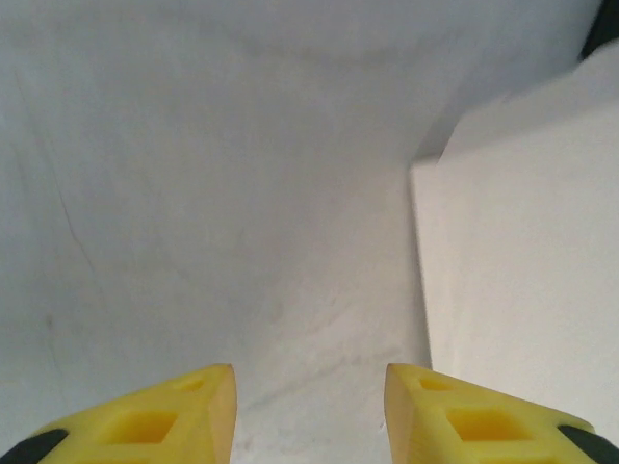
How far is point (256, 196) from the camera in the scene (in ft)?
0.70

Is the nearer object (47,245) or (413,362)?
(47,245)

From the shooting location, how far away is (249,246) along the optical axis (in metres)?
0.21

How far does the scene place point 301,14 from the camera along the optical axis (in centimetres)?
22.4

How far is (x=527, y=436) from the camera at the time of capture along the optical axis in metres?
0.06

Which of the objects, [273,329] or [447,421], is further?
[273,329]

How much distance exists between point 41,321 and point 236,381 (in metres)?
0.10

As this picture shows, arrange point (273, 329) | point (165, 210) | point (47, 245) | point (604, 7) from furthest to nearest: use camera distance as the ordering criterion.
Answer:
point (604, 7) > point (273, 329) > point (165, 210) > point (47, 245)

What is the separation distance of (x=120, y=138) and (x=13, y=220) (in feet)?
0.18

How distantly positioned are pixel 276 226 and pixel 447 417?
161 mm

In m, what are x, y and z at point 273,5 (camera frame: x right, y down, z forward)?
(-0.019, -0.121, 0.216)

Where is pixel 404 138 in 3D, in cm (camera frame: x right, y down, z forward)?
(6.0, -5.9, 26.0)

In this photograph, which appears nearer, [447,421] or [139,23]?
[447,421]

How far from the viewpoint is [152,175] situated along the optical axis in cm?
19.0

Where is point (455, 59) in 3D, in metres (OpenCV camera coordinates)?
(0.100, -0.118, 0.279)

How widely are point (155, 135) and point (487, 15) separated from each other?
25.2 centimetres

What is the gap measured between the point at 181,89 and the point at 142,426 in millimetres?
164

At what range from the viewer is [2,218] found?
164mm

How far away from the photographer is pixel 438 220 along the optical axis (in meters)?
0.26

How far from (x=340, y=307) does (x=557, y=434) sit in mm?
180

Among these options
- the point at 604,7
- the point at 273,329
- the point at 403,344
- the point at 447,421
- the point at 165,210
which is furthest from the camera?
the point at 604,7

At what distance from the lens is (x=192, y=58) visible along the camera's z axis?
0.649 ft

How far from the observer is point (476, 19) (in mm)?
289
